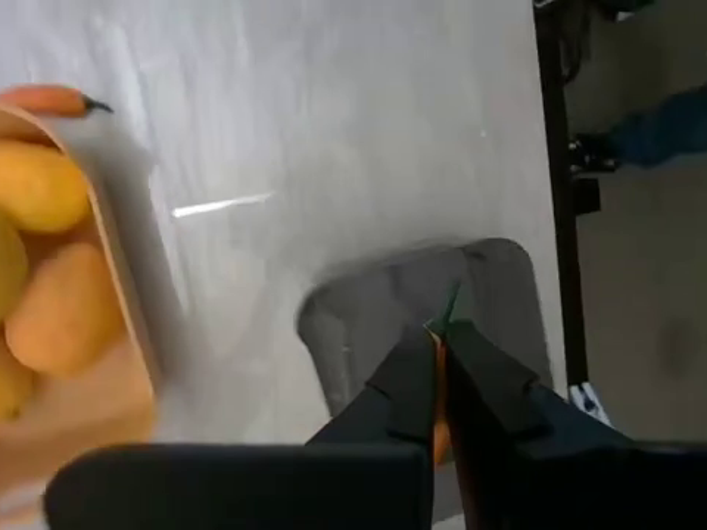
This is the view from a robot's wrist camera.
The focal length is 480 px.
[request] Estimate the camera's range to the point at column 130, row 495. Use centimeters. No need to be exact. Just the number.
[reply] 4
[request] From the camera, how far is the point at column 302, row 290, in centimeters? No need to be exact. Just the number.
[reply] 34
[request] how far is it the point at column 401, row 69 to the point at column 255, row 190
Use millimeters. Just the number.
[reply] 127
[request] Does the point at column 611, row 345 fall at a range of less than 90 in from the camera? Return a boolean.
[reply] true
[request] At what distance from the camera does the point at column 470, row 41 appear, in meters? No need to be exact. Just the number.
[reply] 0.32
